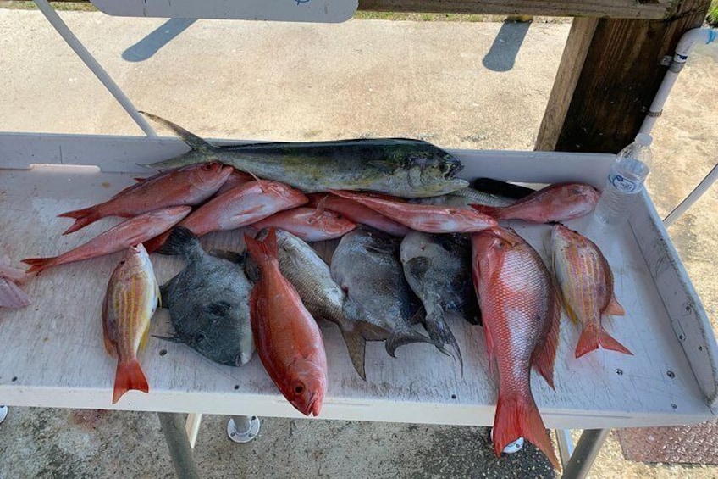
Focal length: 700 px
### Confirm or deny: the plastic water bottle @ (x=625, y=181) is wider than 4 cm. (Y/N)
Y

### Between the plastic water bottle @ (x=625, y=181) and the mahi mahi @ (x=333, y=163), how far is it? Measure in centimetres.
About 55 cm apart.

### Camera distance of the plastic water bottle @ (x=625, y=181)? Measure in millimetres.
1301 mm from the camera.

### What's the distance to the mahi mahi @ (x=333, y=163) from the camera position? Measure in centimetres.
I'd estimate 135 cm.

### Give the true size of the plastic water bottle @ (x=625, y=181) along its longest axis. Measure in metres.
Somewhere around 0.19 m.

